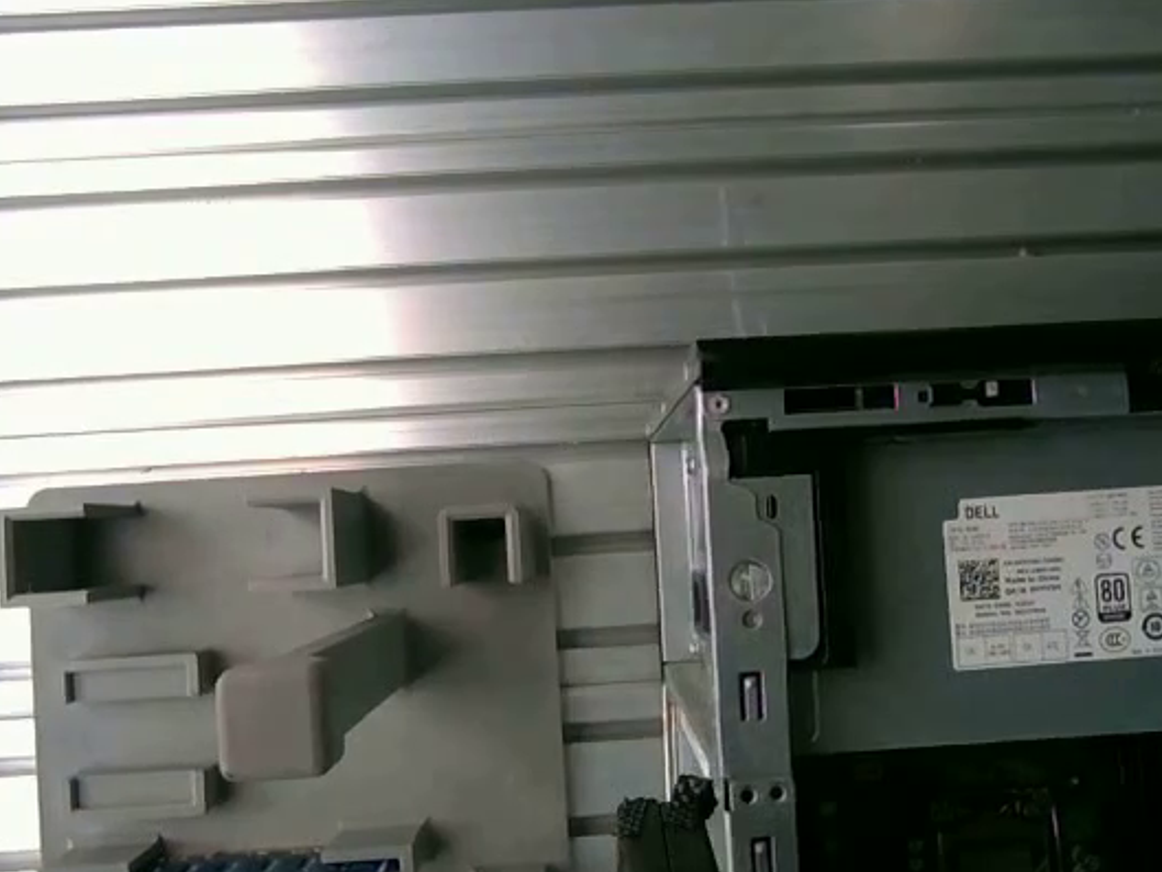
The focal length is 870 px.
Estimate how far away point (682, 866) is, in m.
0.14
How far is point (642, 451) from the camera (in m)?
0.37
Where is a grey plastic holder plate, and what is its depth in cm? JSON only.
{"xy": [460, 754], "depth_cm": 36.2}
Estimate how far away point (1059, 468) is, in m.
0.22
